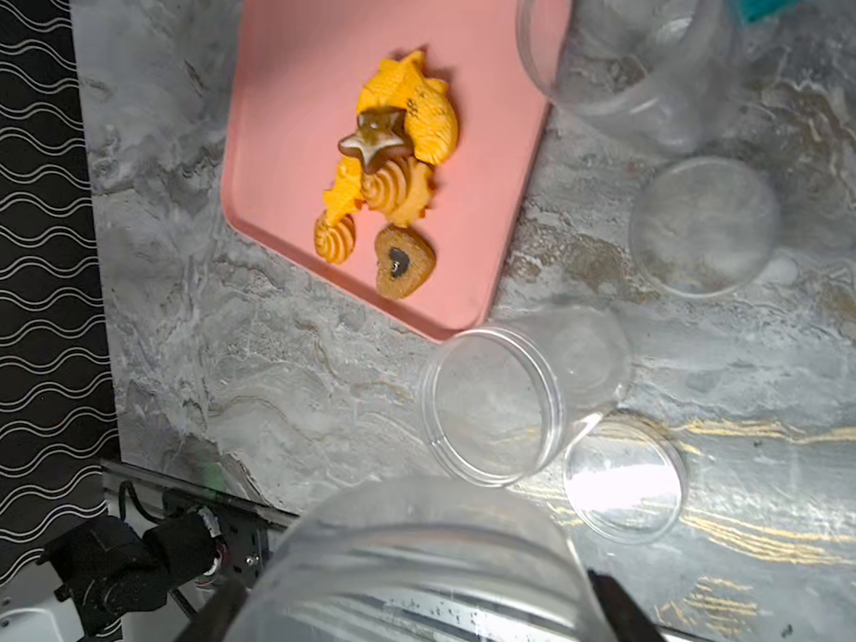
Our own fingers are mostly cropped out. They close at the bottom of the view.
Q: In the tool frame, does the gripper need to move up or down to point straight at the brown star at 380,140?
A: For pointing at the brown star at 380,140, the required vertical shift in gripper coordinates is up.
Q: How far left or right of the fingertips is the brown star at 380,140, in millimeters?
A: 29 mm left to line up with the brown star at 380,140.
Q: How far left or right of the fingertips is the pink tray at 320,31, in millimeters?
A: 83 mm left to line up with the pink tray at 320,31.
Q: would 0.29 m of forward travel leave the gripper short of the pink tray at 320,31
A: yep
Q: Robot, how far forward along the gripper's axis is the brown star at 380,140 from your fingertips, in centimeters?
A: The brown star at 380,140: 27.7 cm.
